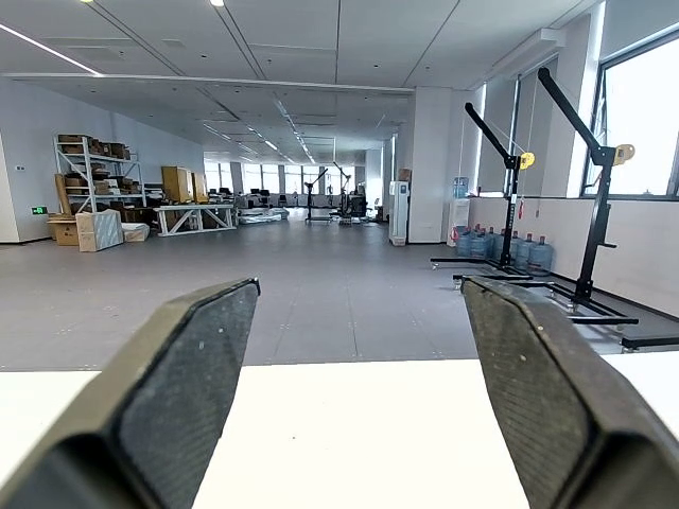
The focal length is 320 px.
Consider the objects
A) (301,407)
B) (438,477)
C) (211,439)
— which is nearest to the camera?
(211,439)

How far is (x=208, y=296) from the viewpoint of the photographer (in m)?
0.074

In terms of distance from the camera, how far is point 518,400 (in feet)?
0.233

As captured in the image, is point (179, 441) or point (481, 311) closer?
point (179, 441)

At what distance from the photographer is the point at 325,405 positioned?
0.344 metres

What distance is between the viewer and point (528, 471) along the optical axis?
0.220 ft

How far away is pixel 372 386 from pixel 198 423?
0.334 m

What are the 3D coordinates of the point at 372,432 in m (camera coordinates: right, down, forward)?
(0.018, 0.157, 0.309)

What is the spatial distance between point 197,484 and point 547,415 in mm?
72

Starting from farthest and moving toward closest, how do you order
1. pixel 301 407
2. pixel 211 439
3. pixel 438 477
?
pixel 301 407, pixel 438 477, pixel 211 439

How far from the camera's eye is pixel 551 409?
6.0 cm

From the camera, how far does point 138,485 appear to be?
0.051 m

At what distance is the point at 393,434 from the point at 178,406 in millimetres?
287

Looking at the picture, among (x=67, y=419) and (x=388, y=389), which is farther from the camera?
(x=388, y=389)

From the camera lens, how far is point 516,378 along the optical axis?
0.072 metres

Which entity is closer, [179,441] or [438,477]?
[179,441]

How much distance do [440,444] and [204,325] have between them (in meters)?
0.292

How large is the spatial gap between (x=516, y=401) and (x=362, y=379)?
0.340 meters

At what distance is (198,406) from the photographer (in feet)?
0.223

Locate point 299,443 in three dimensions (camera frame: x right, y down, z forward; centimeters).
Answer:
(-4.9, 15.9, 29.2)

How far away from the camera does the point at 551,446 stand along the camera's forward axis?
6.0 centimetres

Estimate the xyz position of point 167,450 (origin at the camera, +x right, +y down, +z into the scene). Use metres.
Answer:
(-0.034, 0.033, 0.058)
